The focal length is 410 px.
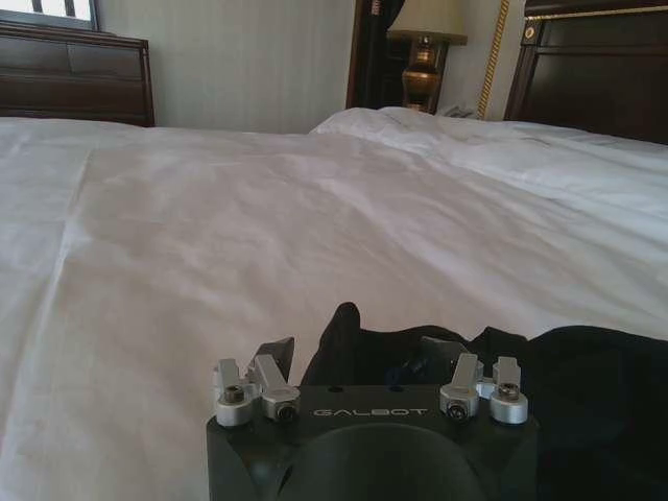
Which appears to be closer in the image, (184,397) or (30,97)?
(184,397)

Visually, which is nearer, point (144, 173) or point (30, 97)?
point (144, 173)

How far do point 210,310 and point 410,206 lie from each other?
1.296ft

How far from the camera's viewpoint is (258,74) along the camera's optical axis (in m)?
3.074

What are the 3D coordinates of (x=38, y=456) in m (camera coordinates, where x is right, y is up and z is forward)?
(-0.147, -0.099, 0.202)

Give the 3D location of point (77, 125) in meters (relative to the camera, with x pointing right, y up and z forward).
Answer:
(-0.621, 0.316, 0.985)

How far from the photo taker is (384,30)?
314.5 cm

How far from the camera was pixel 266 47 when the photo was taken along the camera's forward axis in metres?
3.025

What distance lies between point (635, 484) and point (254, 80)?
3.307 metres

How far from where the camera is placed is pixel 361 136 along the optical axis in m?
1.323

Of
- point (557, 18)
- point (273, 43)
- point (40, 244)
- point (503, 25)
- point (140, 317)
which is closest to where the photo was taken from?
point (140, 317)

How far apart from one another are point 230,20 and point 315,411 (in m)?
3.276

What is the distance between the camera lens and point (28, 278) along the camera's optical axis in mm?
363

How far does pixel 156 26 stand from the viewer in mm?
2678

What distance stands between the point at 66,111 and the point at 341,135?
69.91 inches

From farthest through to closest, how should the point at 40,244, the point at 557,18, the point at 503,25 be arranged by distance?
the point at 503,25
the point at 557,18
the point at 40,244

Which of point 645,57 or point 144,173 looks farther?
point 645,57

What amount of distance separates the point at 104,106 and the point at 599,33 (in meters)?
2.456

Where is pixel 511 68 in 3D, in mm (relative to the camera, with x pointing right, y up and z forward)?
(865, 919, 1993)

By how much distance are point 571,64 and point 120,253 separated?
193.6cm

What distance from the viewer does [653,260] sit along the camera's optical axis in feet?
1.819

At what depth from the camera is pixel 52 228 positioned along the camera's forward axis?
0.455 metres

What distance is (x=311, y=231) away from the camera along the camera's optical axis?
1.766 feet
